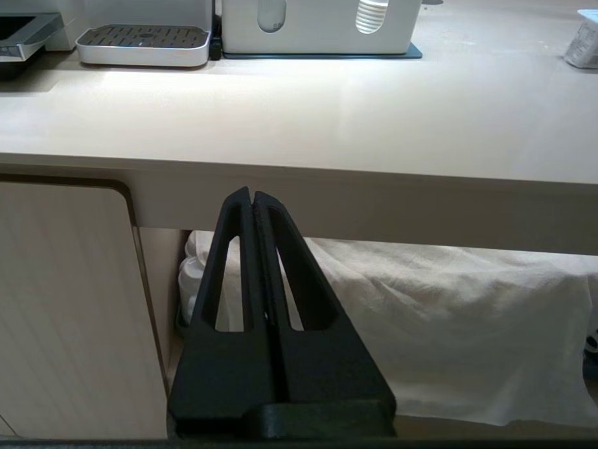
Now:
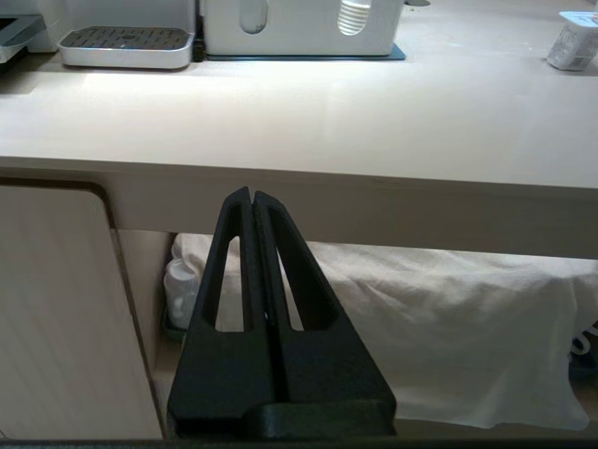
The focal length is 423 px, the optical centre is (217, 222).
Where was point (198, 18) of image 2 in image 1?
[215, 17]
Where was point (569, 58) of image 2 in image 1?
[587, 55]
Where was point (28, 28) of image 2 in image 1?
[47, 26]
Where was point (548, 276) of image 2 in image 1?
[563, 274]
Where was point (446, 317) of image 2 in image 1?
[460, 315]
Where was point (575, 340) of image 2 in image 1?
[589, 338]
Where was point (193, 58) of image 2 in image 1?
[210, 57]
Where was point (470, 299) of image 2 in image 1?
[484, 297]
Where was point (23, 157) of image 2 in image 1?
[48, 155]
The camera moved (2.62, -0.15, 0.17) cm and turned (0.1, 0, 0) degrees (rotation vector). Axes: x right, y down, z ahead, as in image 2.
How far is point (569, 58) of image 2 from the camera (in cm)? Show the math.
Match in image 1: (587, 55)
Lens distortion: small
Without the rotation = (587, 55) rotated by (-0.1, 0, 0) degrees = (587, 56)
Shift in x = 587 - 569 = 18 px
Pixels from centre = 587 - 217 = 370 px
Depth = (focal length × move right - pixels from centre × move ahead) / shift = (423 × 2.62 - 370 × 0.17) / 18 = (1108.26 - 62.9) / 18 = 1045.36 / 18 = 58.1 cm
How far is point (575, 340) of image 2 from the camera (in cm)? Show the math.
Match in image 1: (589, 338)
Lens distortion: small
Without the rotation = (589, 338) rotated by (-0.1, 0, 0) degrees = (589, 339)
Shift in x = 589 - 575 = 14 px
Pixels from centre = 589 - 217 = 372 px
Depth = (focal length × move right - pixels from centre × move ahead) / shift = (423 × 2.62 - 372 × 0.17) / 14 = (1108.26 - 63.24) / 14 = 1045.02 / 14 = 74.6 cm
